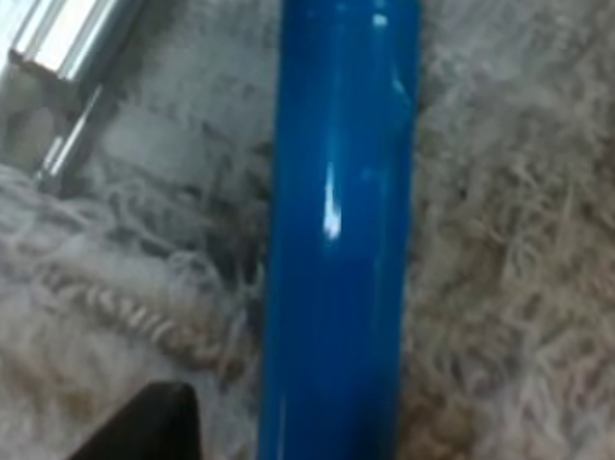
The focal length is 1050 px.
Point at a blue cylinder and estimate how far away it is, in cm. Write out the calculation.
Pixel: (340, 228)
Edge pixels: (271, 243), (406, 252)
Apparent span = √((406 − 271)² + (252 − 243)²) = 135 px
True span ≈ 1.7 cm
Depth = focal length × true span / apparent span = 1050 × 1.7 / 135 = 13.2 cm
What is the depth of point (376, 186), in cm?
12.9
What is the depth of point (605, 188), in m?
0.143
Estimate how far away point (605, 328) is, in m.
0.146
